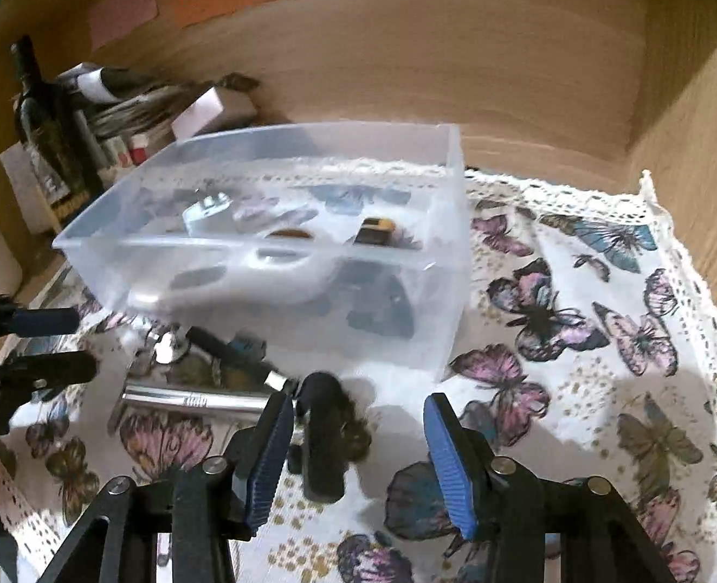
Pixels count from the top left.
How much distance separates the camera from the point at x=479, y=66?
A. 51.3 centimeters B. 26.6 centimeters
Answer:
B.
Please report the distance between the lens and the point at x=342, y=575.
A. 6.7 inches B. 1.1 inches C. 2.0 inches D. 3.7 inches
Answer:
D.
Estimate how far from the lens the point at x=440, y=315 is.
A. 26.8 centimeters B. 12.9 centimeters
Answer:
B.
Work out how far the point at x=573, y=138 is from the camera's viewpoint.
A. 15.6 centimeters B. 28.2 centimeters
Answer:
B.
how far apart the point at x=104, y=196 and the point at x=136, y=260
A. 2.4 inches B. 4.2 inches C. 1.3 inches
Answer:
B.
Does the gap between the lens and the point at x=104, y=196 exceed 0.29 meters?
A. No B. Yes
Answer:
A.
